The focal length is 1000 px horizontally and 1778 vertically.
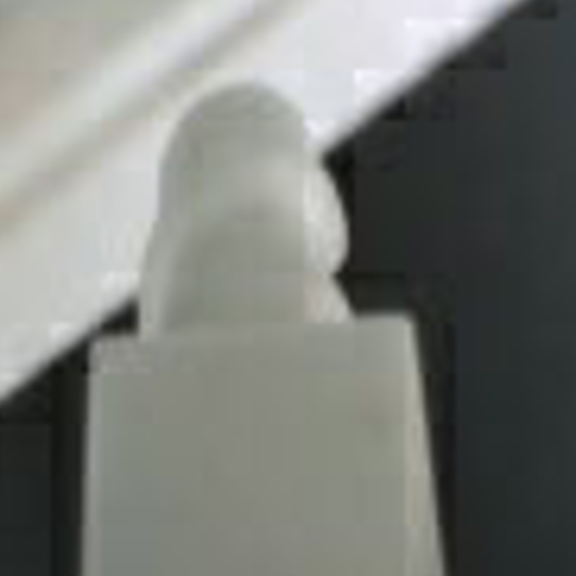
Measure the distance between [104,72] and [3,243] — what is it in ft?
0.097

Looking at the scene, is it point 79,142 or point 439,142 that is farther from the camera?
point 439,142

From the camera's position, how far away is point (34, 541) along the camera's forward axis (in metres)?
0.266

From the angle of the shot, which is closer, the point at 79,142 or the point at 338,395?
the point at 338,395

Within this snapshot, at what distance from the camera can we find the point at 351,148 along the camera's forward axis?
0.242 meters

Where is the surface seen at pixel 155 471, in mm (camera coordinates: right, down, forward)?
(-11, 9, 83)

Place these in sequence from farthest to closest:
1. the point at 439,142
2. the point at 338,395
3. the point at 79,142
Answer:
the point at 439,142 → the point at 79,142 → the point at 338,395

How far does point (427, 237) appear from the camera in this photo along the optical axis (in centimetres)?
25.7

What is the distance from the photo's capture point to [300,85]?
0.198 metres

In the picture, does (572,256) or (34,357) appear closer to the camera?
(34,357)

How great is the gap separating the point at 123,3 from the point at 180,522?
0.394ft

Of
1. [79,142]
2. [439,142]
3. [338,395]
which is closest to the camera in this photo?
[338,395]

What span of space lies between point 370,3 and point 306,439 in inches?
4.63

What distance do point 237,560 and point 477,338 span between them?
201mm

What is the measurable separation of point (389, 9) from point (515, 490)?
0.133 m

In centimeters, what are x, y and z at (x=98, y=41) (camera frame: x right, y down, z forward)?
(-3.6, -2.7, 18.9)

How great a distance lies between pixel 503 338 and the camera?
277 millimetres

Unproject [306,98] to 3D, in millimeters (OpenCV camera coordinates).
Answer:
(4, -21, 200)

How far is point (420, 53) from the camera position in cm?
20.2

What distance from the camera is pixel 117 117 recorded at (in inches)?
7.64

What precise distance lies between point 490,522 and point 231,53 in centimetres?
14.9

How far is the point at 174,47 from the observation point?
188mm

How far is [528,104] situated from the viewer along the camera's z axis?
0.818 ft
